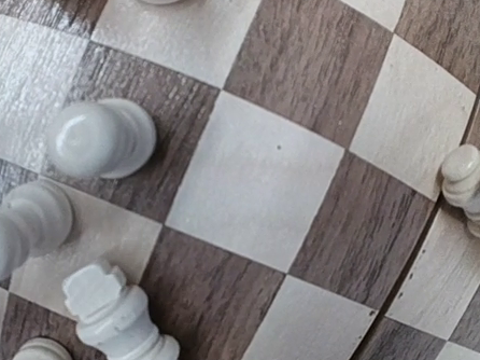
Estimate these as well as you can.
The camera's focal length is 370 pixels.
(1) the pawn located at column 106, row 138 how wide
Give it in mm.
Solution: 11 millimeters
